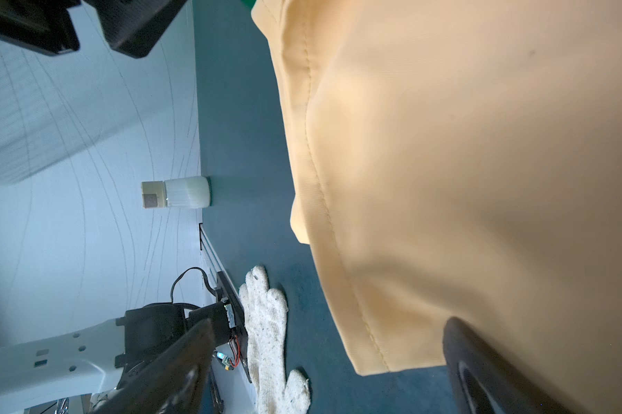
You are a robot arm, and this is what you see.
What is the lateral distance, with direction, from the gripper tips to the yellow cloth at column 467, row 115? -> right by 47 mm
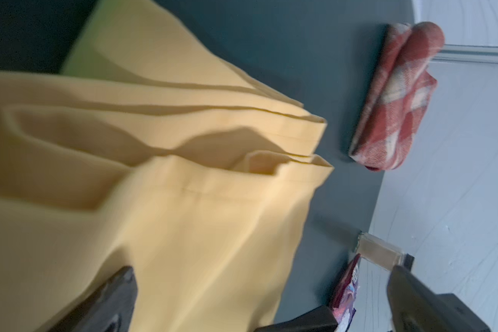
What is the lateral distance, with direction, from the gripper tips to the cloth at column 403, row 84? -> right by 205 mm
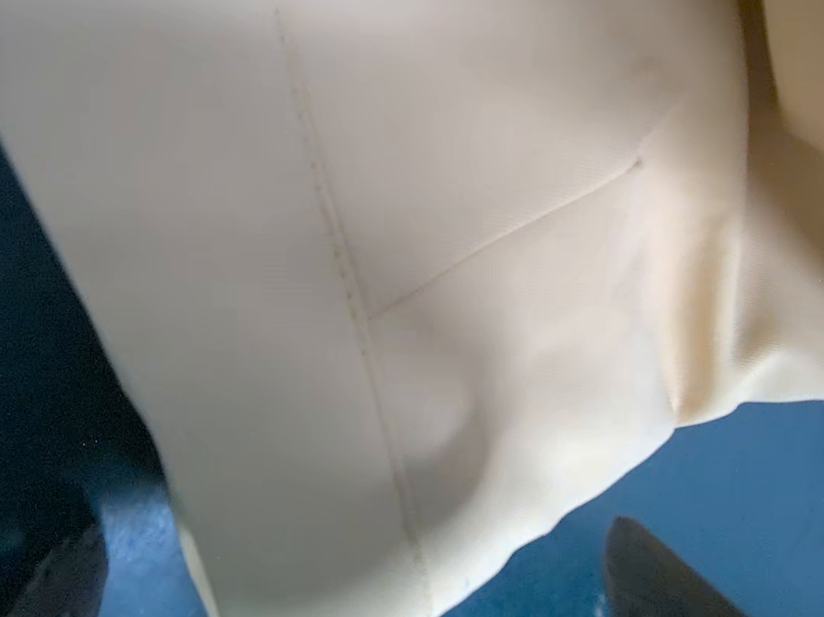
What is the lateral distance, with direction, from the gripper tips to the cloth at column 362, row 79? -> right by 3 mm
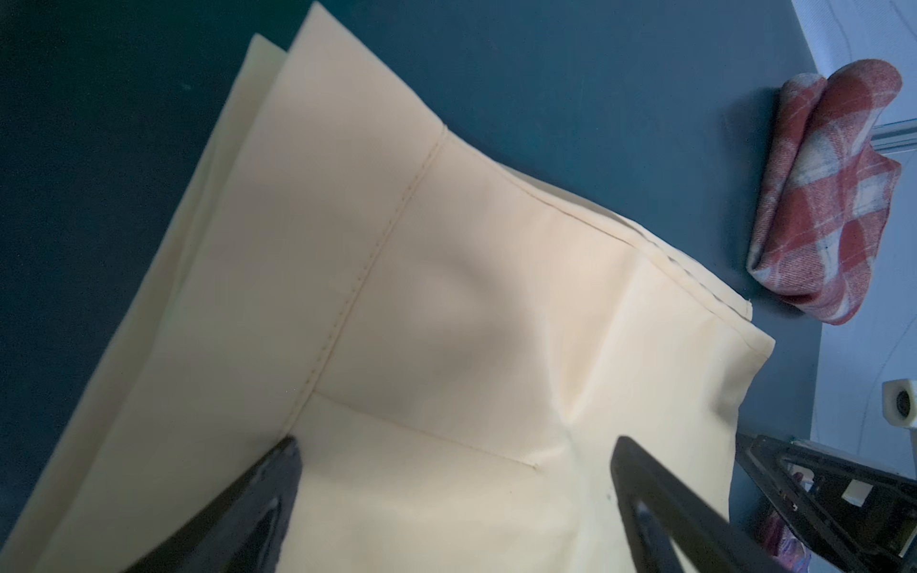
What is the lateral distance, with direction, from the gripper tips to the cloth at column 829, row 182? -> right by 344 mm
